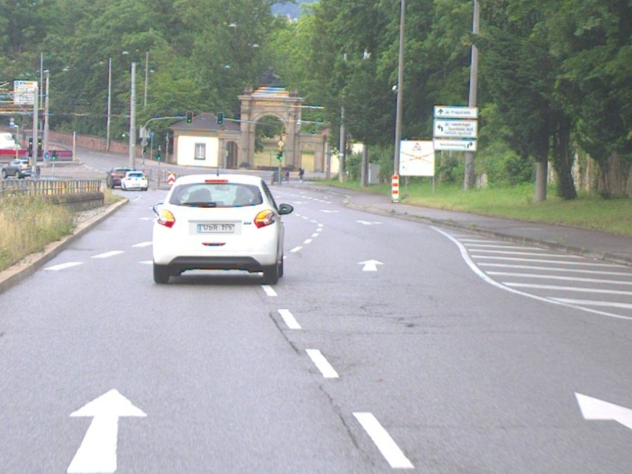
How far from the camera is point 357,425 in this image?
14.6 meters

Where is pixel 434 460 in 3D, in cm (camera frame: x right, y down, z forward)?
(61, 115, 1293)

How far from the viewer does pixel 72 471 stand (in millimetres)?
12071

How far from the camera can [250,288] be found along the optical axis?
3027 cm

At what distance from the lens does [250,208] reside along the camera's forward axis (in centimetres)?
3203

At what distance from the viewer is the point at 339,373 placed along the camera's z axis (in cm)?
1868

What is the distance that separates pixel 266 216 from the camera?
105 ft

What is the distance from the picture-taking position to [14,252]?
33.6 m

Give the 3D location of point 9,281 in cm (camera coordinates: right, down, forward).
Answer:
(-358, 52, 2886)

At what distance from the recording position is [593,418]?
1525 centimetres

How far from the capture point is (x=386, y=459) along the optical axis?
12.9 m
